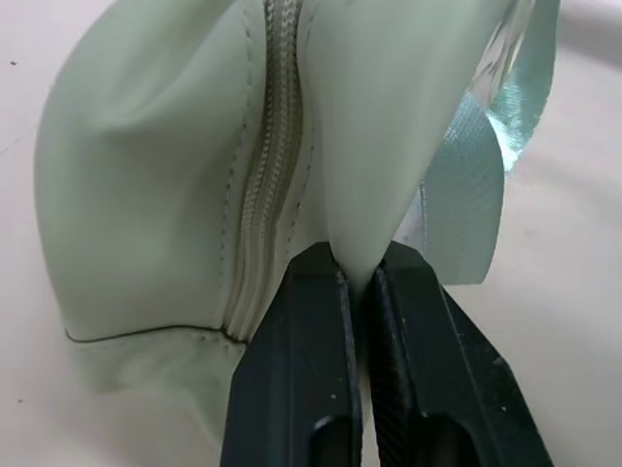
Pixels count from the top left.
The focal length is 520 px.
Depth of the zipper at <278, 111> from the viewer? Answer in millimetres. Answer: around 91 mm
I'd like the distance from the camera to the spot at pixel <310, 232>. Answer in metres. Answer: around 0.096 m
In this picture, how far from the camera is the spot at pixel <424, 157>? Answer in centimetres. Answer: around 8.0 cm
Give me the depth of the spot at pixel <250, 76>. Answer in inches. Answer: around 3.5 in
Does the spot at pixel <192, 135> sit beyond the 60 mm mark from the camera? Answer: yes
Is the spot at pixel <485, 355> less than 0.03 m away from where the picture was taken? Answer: no
